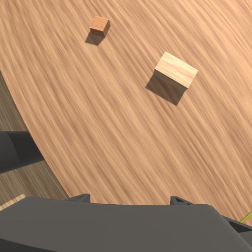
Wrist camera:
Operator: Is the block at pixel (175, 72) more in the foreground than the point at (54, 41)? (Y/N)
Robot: Y.
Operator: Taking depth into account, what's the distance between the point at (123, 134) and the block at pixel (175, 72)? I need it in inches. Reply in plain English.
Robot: The distance separating the point at (123, 134) and the block at pixel (175, 72) is roughly 4.0 inches.
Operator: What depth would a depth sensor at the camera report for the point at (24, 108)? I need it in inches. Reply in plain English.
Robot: The point at (24, 108) is at a depth of 11.0 inches.
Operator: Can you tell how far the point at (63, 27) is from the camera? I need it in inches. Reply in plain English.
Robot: The point at (63, 27) has a depth from the camera of 11.0 inches.
